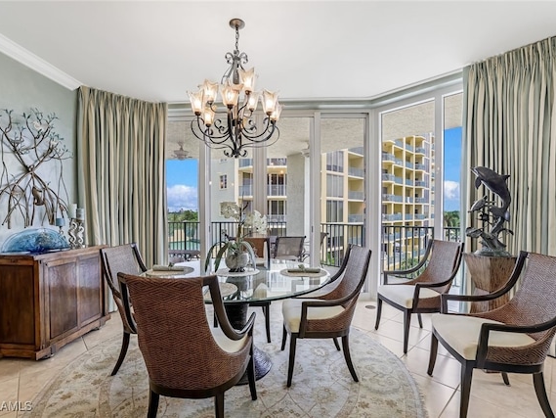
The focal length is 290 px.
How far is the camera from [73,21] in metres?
2.24

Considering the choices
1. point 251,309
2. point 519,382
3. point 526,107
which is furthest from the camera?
point 251,309

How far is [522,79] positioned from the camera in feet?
8.72

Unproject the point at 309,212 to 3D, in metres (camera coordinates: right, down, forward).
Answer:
(0.43, 0.06, 4.07)

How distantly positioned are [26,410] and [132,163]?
276 cm

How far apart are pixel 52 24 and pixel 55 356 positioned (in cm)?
273

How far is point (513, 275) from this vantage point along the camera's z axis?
2121 millimetres

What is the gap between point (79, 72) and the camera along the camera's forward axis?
314 cm

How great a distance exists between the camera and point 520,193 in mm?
2654

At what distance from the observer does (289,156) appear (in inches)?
164

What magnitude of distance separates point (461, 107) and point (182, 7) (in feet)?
10.1

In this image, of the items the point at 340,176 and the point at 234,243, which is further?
the point at 340,176

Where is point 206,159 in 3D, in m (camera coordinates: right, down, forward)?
(-1.02, -0.71, 4.19)

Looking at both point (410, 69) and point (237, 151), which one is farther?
point (410, 69)

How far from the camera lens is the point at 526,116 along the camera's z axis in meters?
2.64

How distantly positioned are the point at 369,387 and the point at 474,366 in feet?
2.30

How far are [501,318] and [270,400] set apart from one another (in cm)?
171

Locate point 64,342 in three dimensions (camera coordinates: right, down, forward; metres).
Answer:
(-1.93, 1.20, 2.62)

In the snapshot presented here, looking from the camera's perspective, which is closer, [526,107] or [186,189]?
[526,107]

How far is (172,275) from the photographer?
2.32 metres

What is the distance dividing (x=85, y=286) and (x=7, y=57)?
2202mm

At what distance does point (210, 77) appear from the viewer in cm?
328

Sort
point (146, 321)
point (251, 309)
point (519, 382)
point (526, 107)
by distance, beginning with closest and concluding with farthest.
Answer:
point (146, 321), point (519, 382), point (526, 107), point (251, 309)
